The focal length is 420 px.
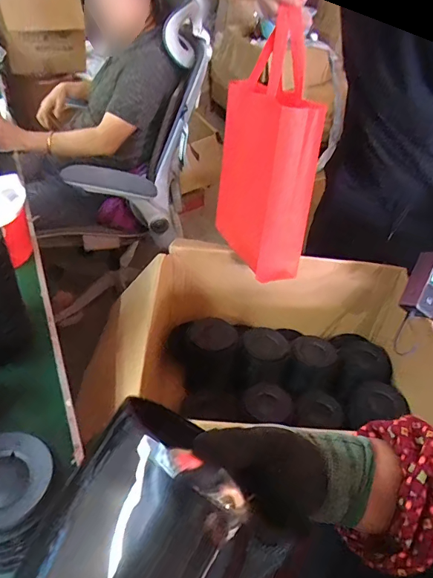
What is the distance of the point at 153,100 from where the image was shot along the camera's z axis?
1.196m

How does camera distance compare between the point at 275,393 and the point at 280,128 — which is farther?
the point at 275,393

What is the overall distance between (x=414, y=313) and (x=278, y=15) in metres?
0.604

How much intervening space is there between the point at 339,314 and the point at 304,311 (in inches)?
3.85

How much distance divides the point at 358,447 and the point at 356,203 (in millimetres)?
948

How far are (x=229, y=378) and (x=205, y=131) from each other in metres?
1.455

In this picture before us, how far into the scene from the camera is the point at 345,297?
1.109m

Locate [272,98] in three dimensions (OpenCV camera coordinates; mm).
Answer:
(99, -338, 753)

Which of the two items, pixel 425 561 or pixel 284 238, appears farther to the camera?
pixel 284 238

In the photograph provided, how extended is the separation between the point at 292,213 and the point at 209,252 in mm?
231

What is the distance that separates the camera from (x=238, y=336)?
40.71 inches

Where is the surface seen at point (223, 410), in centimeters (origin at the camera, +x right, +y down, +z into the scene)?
(1.8, 29.7, 103.0)

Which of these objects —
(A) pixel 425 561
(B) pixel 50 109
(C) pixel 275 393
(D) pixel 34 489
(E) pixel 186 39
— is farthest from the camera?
(B) pixel 50 109

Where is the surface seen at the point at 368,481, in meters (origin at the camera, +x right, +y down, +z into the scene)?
(0.117, 0.148, 0.322)

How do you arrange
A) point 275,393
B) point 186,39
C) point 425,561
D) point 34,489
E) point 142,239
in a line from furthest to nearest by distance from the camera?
point 142,239
point 186,39
point 275,393
point 34,489
point 425,561

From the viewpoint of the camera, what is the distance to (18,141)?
122.0 centimetres

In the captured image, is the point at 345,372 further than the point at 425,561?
Yes

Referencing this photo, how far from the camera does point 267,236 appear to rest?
0.906m

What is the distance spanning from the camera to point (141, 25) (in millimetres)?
1289

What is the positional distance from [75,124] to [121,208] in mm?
311

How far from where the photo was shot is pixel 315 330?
124.7 cm

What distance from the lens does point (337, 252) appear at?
5.051 ft

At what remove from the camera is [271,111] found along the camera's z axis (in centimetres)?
75.2
